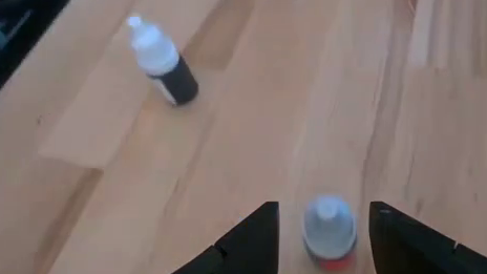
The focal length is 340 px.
Of left or right, which half of the picture lacks the red-bodied bottle located at <329, 228>?
Answer:
left
With the camera looking straight north, which compass direction, east or west, leads from the dark bottle located at <164, 63> toward the red-bodied bottle located at <329, 228>?
Answer:
east
Were the dark bottle located at <164, 63> exchanged with an item placed at the very middle of the picture, in which direction, right or left, would the item be carried?
Answer:
left
Scrolling through this picture from its upper end, which of the dark bottle located at <164, 63> or the red-bodied bottle located at <329, 228> do you come across first?
Answer:
the dark bottle
